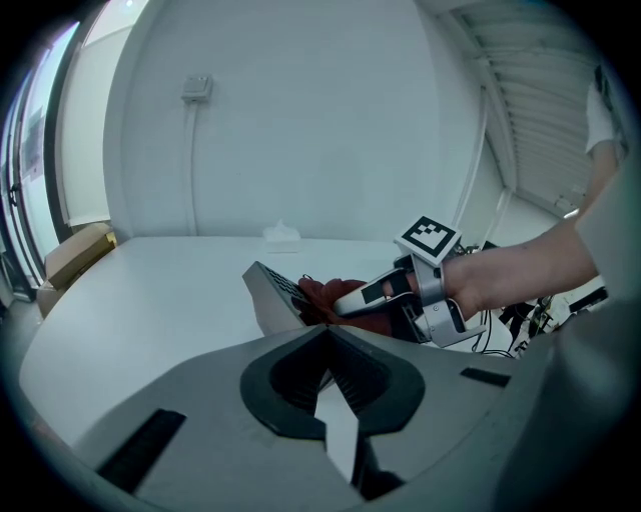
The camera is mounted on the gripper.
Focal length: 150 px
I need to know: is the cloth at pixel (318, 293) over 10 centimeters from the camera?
yep
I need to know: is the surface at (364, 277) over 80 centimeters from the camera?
nope
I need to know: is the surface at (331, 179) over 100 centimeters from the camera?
nope
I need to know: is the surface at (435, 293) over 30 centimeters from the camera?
nope
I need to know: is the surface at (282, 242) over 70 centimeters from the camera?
nope
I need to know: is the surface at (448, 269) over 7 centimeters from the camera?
yep
